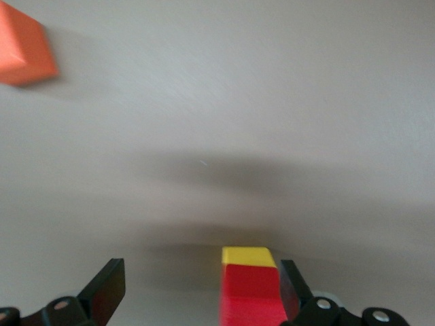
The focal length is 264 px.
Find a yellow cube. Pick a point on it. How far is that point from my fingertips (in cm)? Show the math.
Where the fingertips would meet: pixel (203, 265), depth ≈ 16.4 cm
Yellow cube: pixel (248, 255), depth ≈ 27.0 cm
Ahead = object depth − fingertip depth = 27.0 − 16.4 = 10.6 cm
Right of the fingertips ≈ 4.0 cm
Down from the fingertips ≈ 3.0 cm
Straight-line distance = √(ahead² + right² + down²) = √(10.6² + 4.0² + 3.0²) = 11.7 cm
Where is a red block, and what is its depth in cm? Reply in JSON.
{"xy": [249, 299], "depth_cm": 20.9}
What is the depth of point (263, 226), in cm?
28.3
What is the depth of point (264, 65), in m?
0.253
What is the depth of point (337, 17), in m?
0.245
